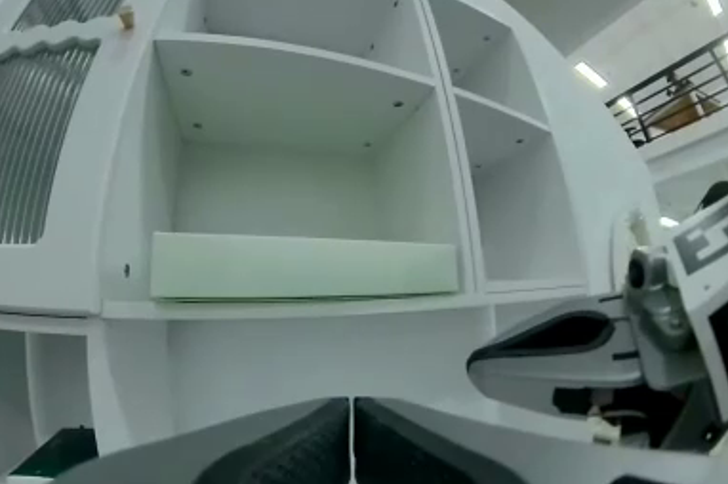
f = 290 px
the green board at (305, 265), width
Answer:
~5.8 cm.
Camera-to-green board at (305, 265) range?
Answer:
~26.2 cm.
